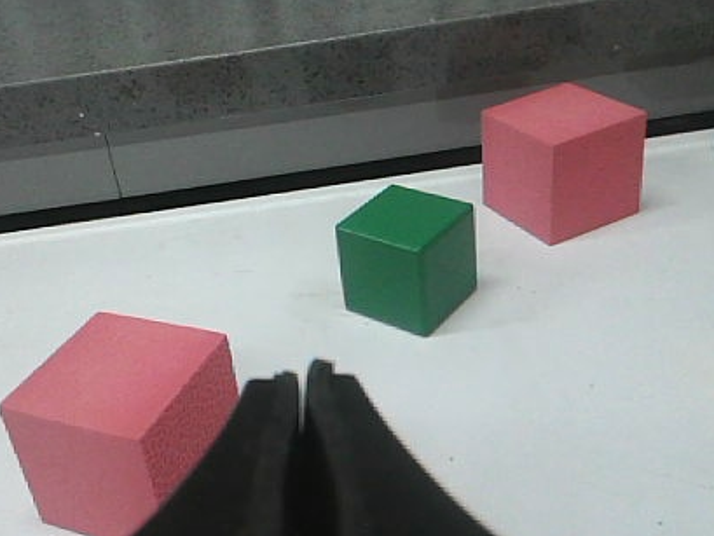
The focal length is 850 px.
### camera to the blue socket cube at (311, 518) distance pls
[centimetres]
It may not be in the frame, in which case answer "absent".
absent

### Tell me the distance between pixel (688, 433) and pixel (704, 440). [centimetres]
Straight line: 0.6 cm.

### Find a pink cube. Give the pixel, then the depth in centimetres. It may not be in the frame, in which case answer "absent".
(117, 419), 29.1 cm

